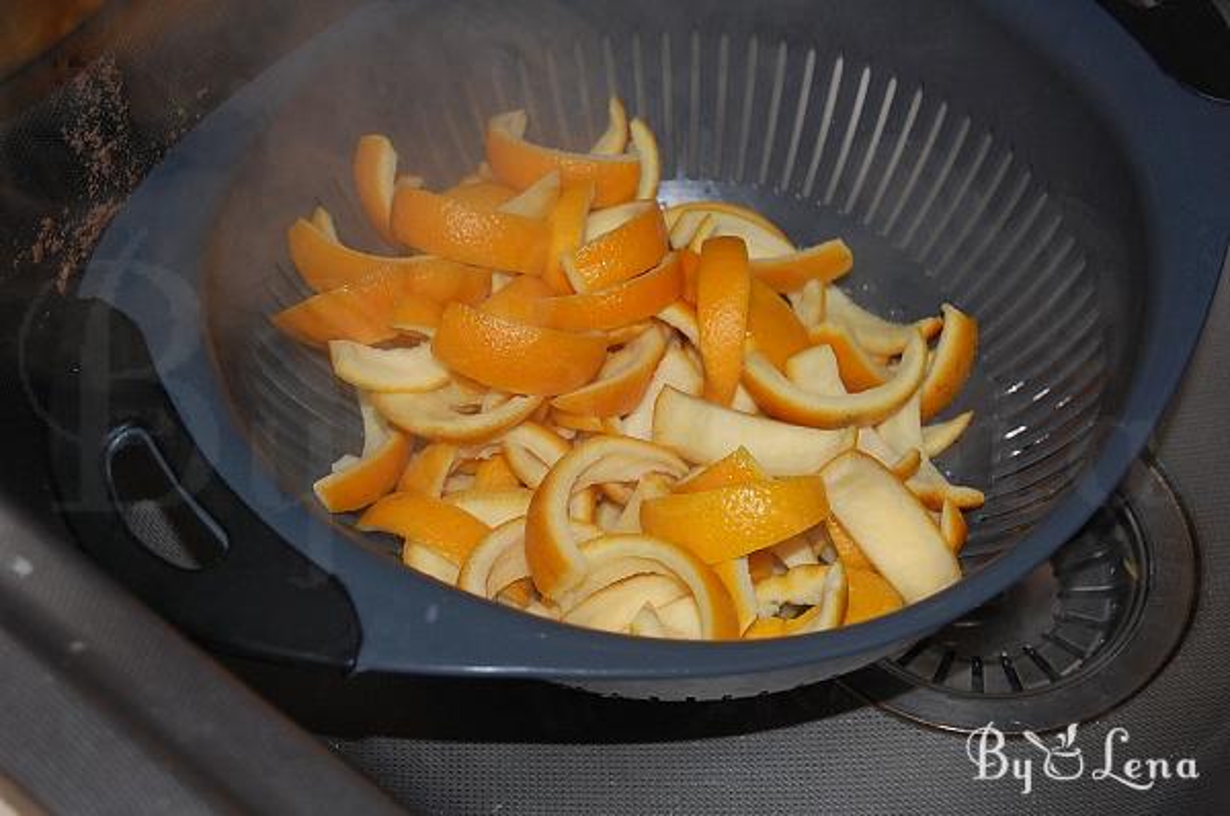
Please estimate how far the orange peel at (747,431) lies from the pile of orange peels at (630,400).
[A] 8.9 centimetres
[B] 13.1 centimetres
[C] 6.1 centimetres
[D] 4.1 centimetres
D
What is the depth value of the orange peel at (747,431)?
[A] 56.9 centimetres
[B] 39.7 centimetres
A
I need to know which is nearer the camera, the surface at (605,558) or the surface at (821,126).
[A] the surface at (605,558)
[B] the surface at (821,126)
A
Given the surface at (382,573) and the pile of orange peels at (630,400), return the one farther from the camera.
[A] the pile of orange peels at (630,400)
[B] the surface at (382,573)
A
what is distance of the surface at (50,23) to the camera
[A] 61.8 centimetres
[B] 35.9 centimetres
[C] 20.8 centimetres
A
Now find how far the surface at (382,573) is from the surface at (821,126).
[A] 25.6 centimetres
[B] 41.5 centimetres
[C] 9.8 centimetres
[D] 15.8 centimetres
A
